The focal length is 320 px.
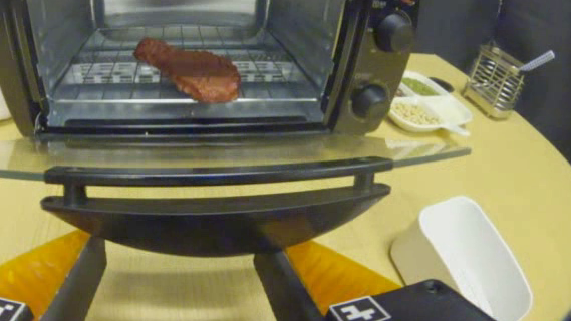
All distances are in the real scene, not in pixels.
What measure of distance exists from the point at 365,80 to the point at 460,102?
323 mm

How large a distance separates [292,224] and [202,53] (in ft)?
0.804

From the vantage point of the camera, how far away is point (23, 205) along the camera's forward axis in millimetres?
186

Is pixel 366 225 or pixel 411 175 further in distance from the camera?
pixel 411 175

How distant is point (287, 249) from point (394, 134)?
0.290m

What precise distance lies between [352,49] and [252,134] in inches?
4.84

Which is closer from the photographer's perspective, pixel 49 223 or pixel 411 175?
pixel 49 223

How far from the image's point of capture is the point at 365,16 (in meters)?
0.229

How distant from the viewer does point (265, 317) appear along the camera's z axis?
7.08 inches

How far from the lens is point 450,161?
36.0 centimetres

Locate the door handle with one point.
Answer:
[217,174]

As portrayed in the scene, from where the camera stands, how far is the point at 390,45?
244 millimetres

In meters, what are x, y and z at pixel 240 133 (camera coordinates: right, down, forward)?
(-0.040, -0.027, 0.285)

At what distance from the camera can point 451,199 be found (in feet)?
0.787

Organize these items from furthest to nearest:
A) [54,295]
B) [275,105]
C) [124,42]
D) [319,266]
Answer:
[124,42]
[275,105]
[319,266]
[54,295]

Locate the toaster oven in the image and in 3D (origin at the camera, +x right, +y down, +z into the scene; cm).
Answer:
(201, 39), at (-10.6, -18.1, 38.5)

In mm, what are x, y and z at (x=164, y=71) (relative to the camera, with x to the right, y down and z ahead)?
(-107, -91, 264)

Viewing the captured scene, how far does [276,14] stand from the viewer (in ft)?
1.248

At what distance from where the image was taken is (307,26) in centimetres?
30.2
